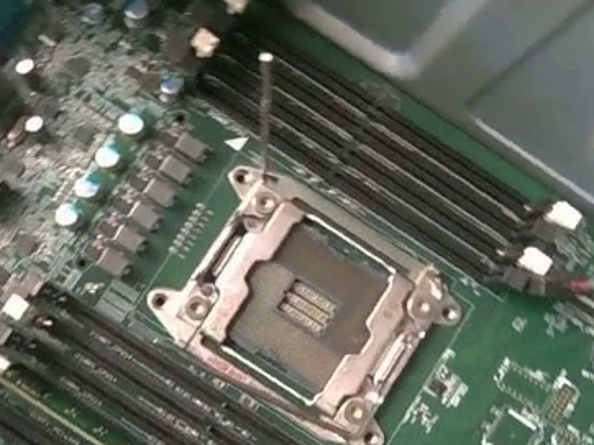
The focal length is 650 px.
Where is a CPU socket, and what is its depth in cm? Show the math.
Location: (304, 306)
Edges: (210, 248), (404, 367)
Size in pixels = sqrt((404 - 210)^2 + (367 - 248)^2) = 228 px
True size ≈ 8.5 cm
Distance = focal length * true size / size in pixels = 650 * 8.5 / 228 = 24.2 cm
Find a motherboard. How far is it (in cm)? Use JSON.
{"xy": [168, 311], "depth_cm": 24.2}
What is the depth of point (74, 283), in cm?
24.3
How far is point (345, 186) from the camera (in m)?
0.245
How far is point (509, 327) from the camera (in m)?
0.248
